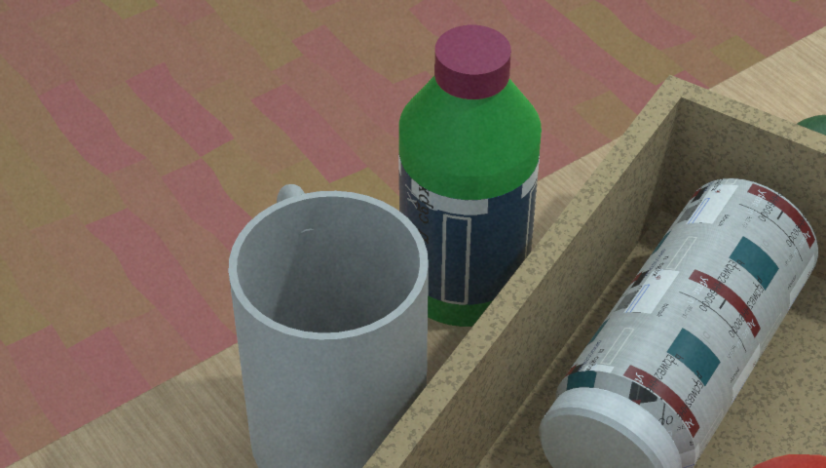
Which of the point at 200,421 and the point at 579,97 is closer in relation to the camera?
the point at 200,421

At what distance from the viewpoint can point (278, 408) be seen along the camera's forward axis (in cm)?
57.9

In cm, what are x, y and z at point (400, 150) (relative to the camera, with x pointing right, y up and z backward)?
(-0.5, 3.4, -63.5)

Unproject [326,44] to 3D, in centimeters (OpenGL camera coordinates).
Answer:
(-9.8, 21.6, -175.3)

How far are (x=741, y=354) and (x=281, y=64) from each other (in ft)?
3.86

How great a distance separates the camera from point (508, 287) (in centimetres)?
60.0

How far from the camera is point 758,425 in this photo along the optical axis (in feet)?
2.11

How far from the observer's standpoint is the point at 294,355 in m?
0.55

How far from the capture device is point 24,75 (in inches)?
67.55

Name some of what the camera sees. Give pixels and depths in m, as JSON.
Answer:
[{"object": "bottle", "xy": [469, 173], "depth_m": 0.614}, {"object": "mug", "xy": [322, 290], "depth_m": 0.628}]

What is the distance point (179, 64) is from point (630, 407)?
1.23 meters

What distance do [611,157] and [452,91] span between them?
0.09m

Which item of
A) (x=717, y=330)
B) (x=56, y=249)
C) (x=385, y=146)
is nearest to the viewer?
(x=717, y=330)

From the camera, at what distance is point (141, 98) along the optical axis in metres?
1.69

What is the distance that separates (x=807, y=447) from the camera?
2.085 ft

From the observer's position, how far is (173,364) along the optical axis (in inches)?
56.64

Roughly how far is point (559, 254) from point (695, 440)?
8.9 centimetres

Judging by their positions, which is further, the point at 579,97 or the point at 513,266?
the point at 579,97
